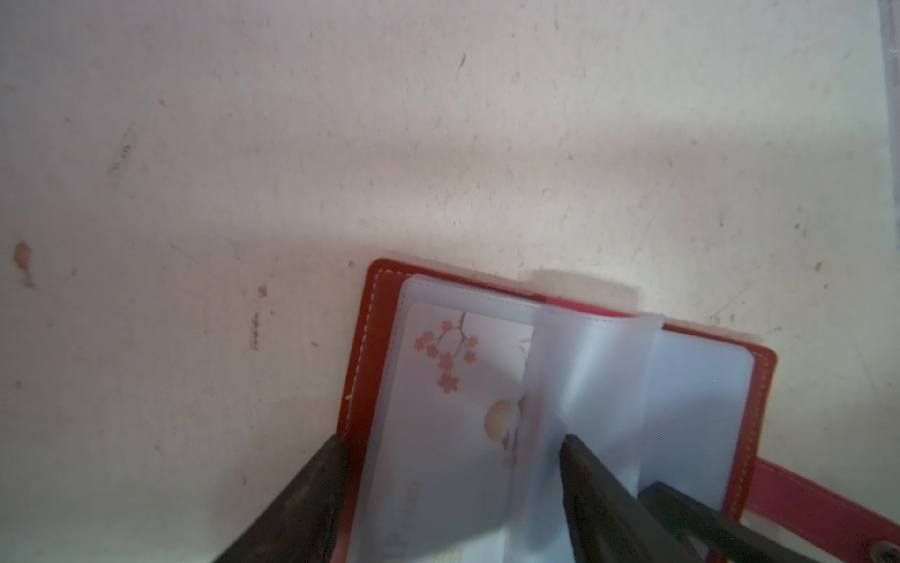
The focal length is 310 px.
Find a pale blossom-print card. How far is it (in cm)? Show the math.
Pixel: (436, 507)
Opposite edges: (383, 430), (515, 455)
Span in pixels = √((515 - 383)² + (455 - 430)²) = 134 px
Actual span ≈ 4.2 cm
Depth = focal length · actual span / span in pixels = 310 · 4.2 / 134 = 9.7 cm
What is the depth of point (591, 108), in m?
0.104
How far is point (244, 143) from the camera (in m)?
0.086
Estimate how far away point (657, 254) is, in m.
0.112
